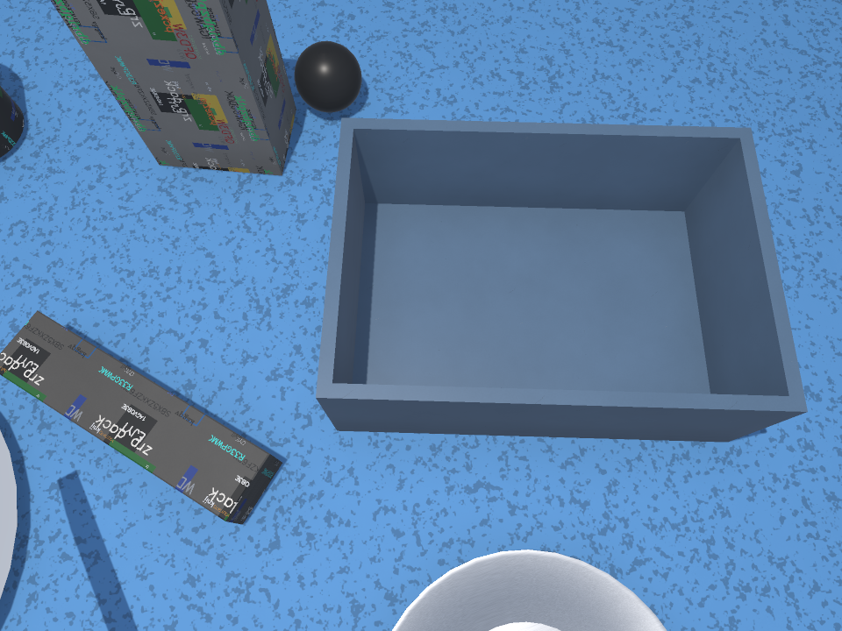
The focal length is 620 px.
Question: What distance is the surface at x=404, y=344 from the camera at?
Answer: 422 millimeters

Question: The bin at pixel x=553, y=283 is less than 700 millimeters from camera, true? Write 1 for yes and 0 for no.
Answer: 1

Question: Work out how far the box at pixel x=139, y=418 is from the camera's viewpoint.
Answer: 369 millimeters

Question: What is the distance between the camera and the ball at pixel x=328, y=76?
Answer: 453 millimeters

Question: The surface at x=544, y=197 and the surface at x=187, y=447: which one is nearer to the camera?
Answer: The surface at x=187, y=447

Question: Measure the straight-line distance from the bin at pixel x=553, y=283 to the ball at pixel x=328, y=76.
Answer: 221 millimeters

